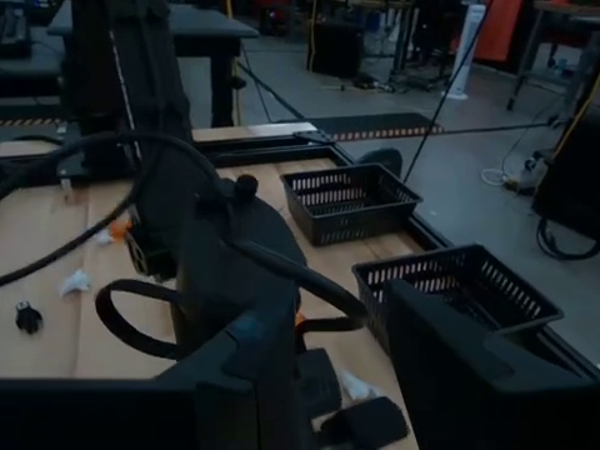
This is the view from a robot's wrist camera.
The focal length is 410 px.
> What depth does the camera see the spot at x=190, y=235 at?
From the lens, the spot at x=190, y=235 is about 19.8 centimetres away.
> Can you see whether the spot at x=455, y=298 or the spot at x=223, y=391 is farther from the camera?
In this photo, of the spot at x=455, y=298 and the spot at x=223, y=391, the more distant one is the spot at x=455, y=298.
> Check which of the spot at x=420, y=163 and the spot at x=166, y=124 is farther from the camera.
Between the spot at x=166, y=124 and the spot at x=420, y=163, the one that lies farther from the camera is the spot at x=420, y=163.
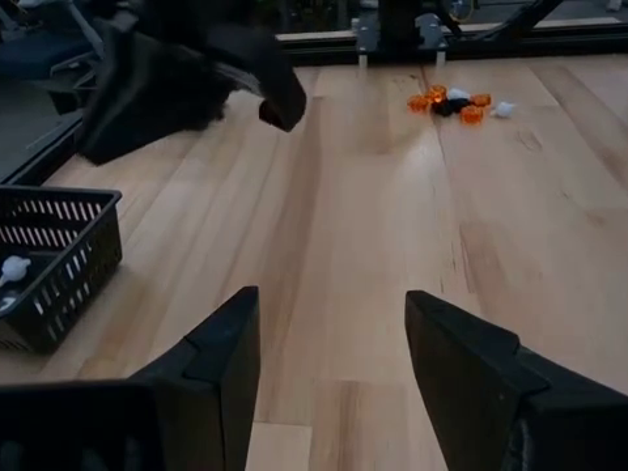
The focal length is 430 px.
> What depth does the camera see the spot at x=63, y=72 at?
From the lens, the spot at x=63, y=72 is about 201.5 centimetres away.
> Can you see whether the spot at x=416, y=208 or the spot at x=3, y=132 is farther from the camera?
In this photo, of the spot at x=416, y=208 and the spot at x=3, y=132, the more distant one is the spot at x=3, y=132.
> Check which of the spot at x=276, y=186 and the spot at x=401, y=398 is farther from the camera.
Between the spot at x=401, y=398 and the spot at x=276, y=186, the one that lies farther from the camera is the spot at x=276, y=186.
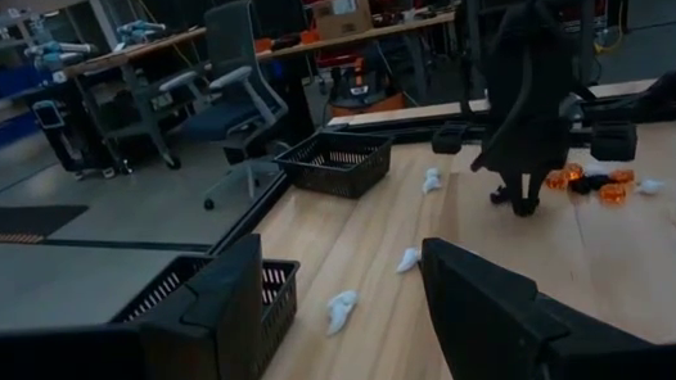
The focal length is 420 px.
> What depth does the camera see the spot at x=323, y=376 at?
From the lens, the spot at x=323, y=376 is about 33.3 centimetres away.
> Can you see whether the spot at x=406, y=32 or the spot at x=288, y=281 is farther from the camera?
In this photo, of the spot at x=406, y=32 and the spot at x=288, y=281, the more distant one is the spot at x=406, y=32.
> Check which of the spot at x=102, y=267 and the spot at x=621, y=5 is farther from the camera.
Between the spot at x=621, y=5 and the spot at x=102, y=267, the one that lies farther from the camera is the spot at x=621, y=5.
